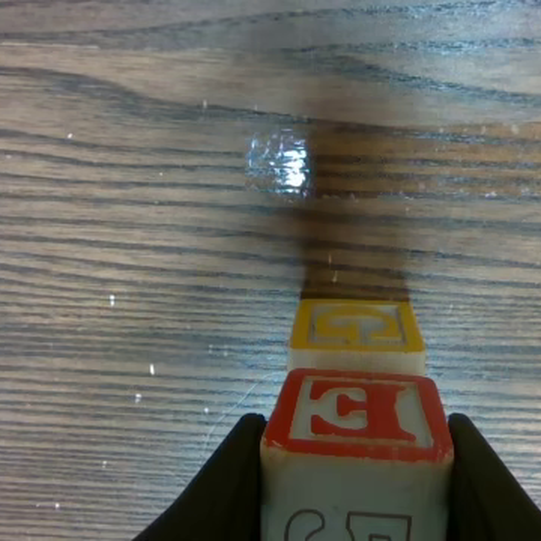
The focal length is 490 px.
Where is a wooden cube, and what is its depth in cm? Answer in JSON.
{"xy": [356, 442], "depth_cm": 7.9}
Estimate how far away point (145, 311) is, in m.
0.133
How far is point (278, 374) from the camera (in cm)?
13.9
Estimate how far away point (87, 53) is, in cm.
11.3
